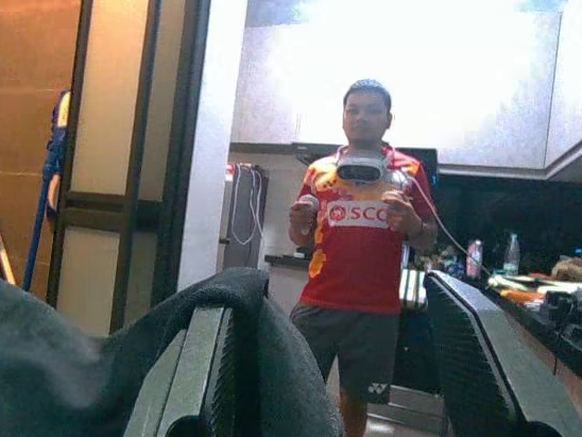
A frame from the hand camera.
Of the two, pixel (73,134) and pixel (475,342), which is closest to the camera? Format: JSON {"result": "pixel (475,342)"}
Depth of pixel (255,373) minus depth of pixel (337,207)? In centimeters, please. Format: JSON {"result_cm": -113.5}
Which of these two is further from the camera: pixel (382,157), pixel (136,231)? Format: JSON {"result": "pixel (382,157)"}
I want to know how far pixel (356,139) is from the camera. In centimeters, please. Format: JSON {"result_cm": 127.5}
